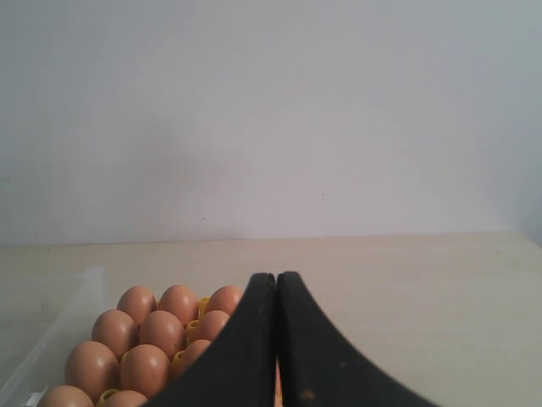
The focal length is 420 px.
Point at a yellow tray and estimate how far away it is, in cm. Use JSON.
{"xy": [193, 329], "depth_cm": 42.0}
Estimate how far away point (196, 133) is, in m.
0.666
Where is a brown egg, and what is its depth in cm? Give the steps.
Location: (145, 369)
Opposite edges: (120, 362), (168, 377)
Size in the image = sqrt((168 - 120)**2 + (377 - 362)**2) = 50 px
Real size ~ 4.2 cm
Depth = focal length * real size / size in the image = 420 * 4.2 / 50 = 35.3 cm
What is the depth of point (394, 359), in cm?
44.0
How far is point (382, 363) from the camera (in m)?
0.434
